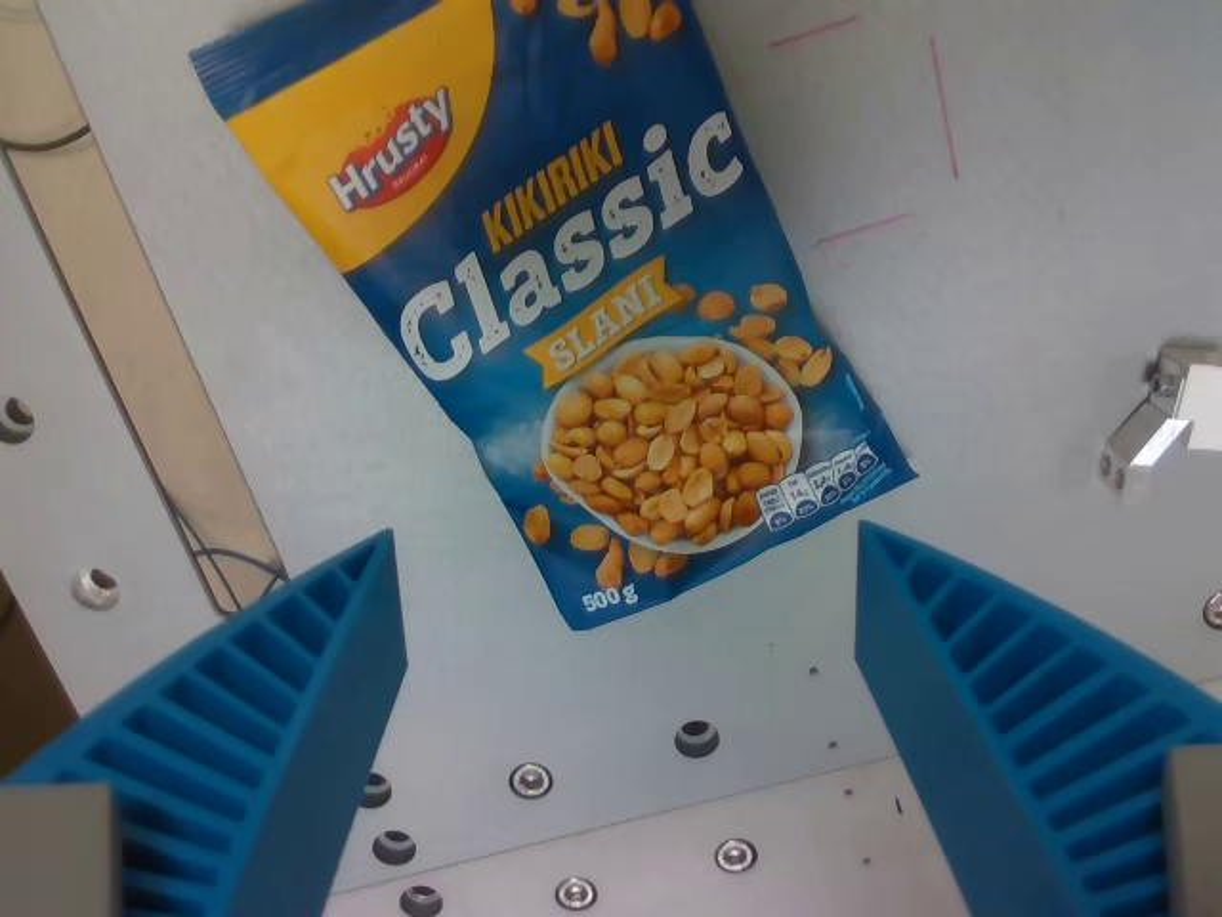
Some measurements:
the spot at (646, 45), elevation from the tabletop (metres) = 0.030
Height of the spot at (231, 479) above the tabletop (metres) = 0.000
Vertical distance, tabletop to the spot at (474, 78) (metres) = 0.027
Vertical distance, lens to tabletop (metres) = 0.386
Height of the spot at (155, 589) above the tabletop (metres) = 0.000
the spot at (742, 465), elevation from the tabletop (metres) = 0.021
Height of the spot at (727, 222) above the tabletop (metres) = 0.033
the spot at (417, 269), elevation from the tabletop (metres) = 0.027
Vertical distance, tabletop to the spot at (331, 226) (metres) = 0.024
